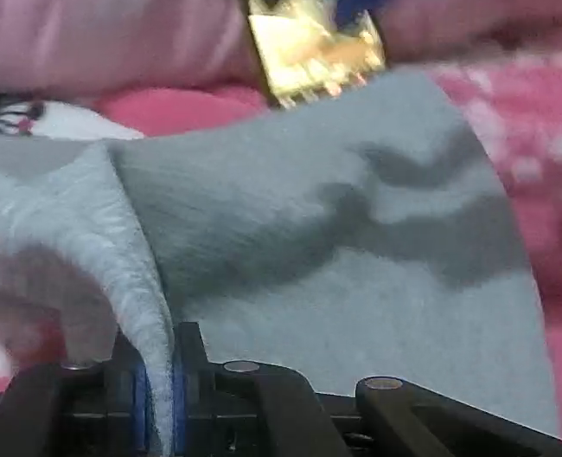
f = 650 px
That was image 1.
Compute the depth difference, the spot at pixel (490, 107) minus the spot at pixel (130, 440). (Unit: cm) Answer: 25.1
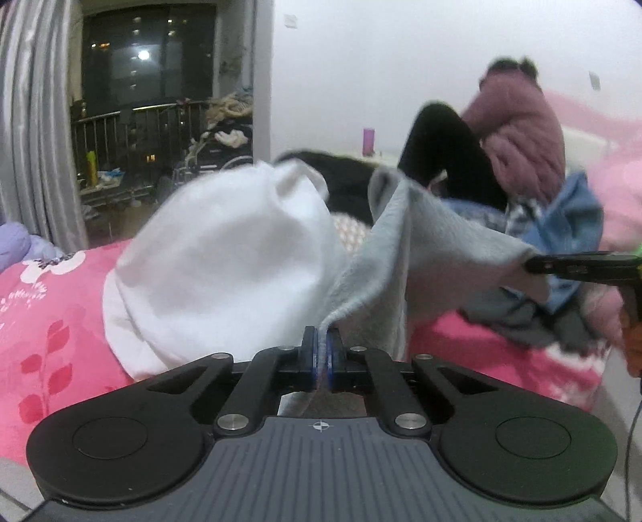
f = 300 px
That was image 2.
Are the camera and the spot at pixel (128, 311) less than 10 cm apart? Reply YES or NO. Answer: NO
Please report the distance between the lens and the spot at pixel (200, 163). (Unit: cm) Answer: 188.1
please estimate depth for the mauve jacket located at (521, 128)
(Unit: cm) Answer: 69.1
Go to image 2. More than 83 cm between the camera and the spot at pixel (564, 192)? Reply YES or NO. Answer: NO
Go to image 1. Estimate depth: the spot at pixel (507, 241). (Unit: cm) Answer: 22.9
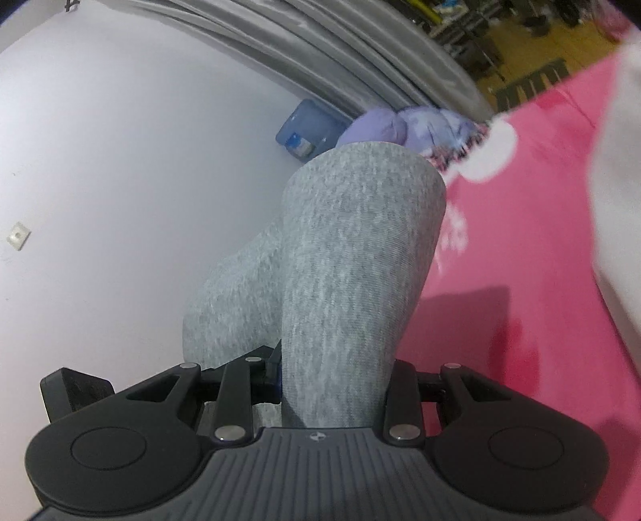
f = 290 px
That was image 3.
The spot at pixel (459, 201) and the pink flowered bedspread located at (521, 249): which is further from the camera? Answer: spot at pixel (459, 201)
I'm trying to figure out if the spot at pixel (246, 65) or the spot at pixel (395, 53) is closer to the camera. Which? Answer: spot at pixel (395, 53)
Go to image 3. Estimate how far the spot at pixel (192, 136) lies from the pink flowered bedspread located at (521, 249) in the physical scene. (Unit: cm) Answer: 123.1
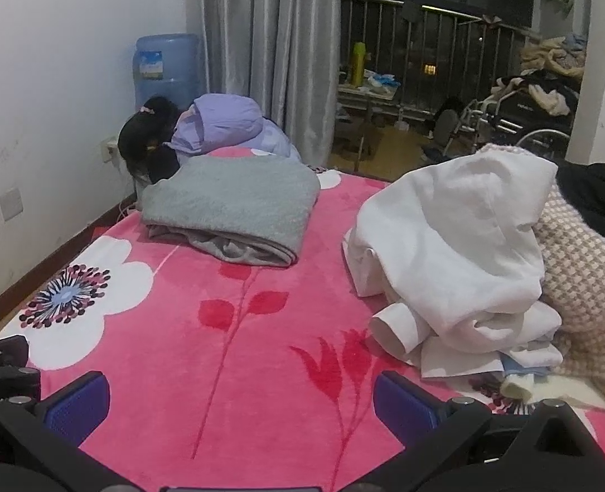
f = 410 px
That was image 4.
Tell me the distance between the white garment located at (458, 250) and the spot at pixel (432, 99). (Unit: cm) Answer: 290.8
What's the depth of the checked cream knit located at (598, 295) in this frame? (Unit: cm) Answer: 37.4
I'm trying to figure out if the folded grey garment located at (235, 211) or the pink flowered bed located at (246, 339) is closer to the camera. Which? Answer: pink flowered bed
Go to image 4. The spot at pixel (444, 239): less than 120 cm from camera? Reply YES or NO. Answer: YES
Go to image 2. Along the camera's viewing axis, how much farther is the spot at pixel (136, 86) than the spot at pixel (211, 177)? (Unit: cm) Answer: 183.2
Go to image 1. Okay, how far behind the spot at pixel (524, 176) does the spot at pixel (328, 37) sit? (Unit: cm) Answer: 4.9
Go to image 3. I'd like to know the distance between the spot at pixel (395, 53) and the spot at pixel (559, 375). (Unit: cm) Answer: 117.9
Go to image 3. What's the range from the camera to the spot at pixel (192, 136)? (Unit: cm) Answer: 106.6
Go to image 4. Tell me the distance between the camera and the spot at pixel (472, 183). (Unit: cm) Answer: 45.7
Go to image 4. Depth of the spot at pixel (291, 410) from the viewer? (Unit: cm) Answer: 36.4
